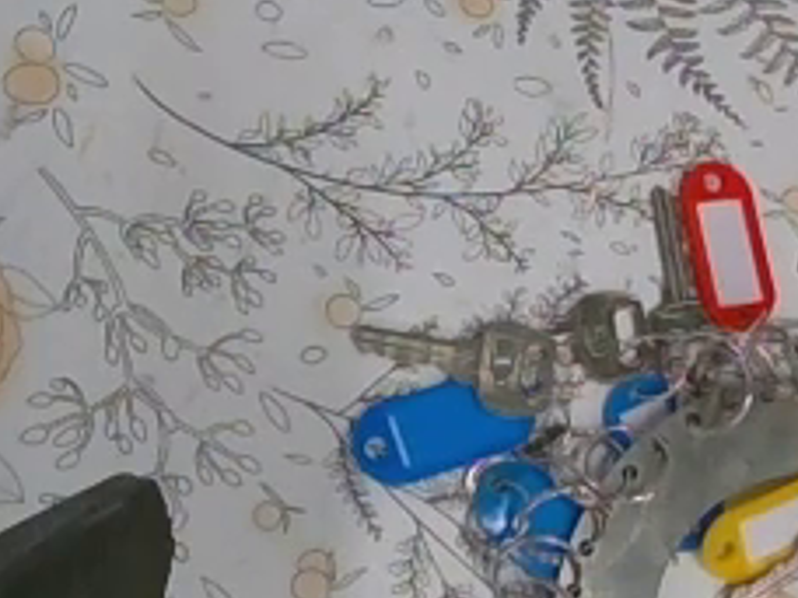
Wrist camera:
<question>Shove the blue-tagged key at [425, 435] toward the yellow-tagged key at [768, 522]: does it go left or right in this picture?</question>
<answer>right</answer>
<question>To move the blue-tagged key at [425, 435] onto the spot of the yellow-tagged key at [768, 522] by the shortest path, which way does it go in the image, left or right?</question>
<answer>right</answer>
